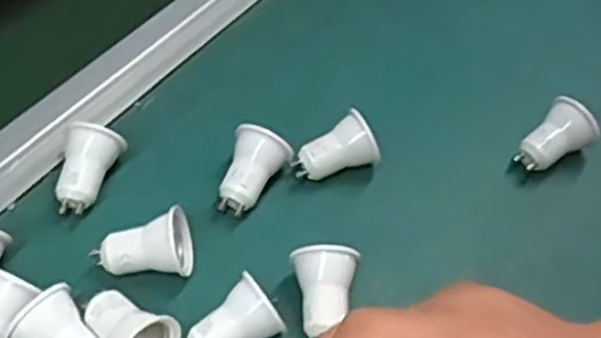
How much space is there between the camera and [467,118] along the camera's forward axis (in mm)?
607

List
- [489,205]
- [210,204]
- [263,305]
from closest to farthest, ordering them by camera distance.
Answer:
[263,305] < [210,204] < [489,205]

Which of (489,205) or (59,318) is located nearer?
(59,318)

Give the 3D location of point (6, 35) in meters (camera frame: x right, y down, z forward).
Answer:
(-0.387, -0.177, 0.941)

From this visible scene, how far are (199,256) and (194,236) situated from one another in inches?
0.44

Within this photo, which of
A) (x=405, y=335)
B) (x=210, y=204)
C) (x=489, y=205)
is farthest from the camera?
(x=489, y=205)

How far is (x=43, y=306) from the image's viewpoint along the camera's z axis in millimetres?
328

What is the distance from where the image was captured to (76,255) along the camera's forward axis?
0.38 metres

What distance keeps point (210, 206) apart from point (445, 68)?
0.959ft

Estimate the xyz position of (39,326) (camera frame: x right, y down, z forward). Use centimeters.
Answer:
(-11.5, 6.9, 32.3)

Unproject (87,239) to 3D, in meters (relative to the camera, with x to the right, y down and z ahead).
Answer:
(-0.111, 0.037, 0.380)

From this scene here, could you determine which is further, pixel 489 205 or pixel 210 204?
pixel 489 205

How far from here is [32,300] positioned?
33.0 cm

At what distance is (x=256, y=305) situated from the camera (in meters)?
0.32

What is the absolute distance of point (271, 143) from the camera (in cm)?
38.2

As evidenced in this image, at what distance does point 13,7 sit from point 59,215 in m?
0.64

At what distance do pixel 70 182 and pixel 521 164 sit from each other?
25.1 centimetres

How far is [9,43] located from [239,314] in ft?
2.46

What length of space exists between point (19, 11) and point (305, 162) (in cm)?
68.7

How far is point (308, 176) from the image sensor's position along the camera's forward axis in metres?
0.40

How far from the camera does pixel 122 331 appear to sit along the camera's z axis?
327mm

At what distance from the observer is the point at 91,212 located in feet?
1.27
